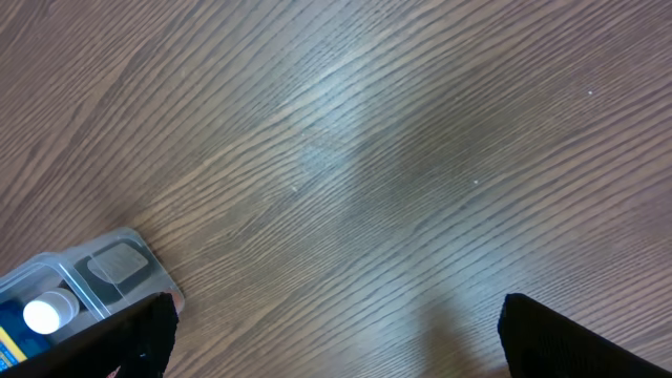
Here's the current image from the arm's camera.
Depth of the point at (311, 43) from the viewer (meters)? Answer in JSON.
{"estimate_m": 0.300}
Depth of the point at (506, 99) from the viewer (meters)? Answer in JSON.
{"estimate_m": 0.291}
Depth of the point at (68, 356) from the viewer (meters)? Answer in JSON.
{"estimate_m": 0.061}
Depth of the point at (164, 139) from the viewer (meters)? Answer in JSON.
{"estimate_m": 0.339}
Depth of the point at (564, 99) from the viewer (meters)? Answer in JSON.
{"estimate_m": 0.285}
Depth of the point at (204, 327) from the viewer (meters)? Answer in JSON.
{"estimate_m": 0.390}
